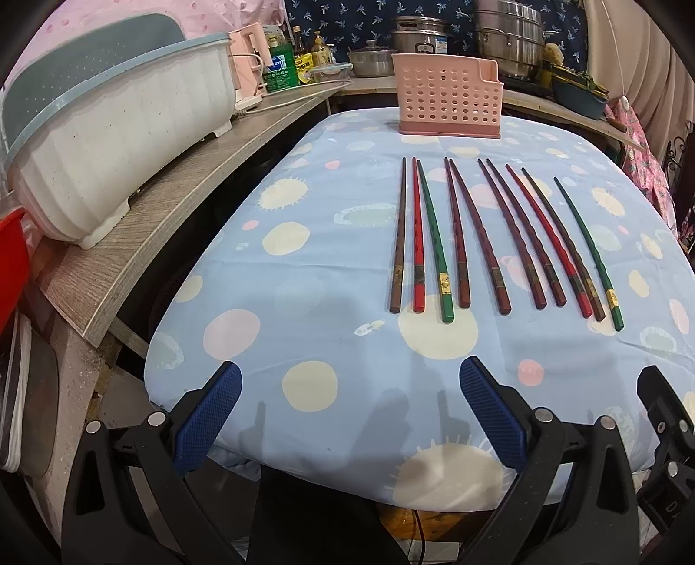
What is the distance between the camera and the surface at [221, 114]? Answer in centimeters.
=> Looks like 34.0 cm.
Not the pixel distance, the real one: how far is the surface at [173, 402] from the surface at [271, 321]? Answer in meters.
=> Straight line: 0.104 m.
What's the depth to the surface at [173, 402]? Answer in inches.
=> I'd say 6.1 in.
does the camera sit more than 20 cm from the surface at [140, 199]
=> Yes
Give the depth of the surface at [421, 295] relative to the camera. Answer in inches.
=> About 7.3 in from the camera.
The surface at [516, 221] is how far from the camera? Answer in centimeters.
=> Roughly 22.4 cm.
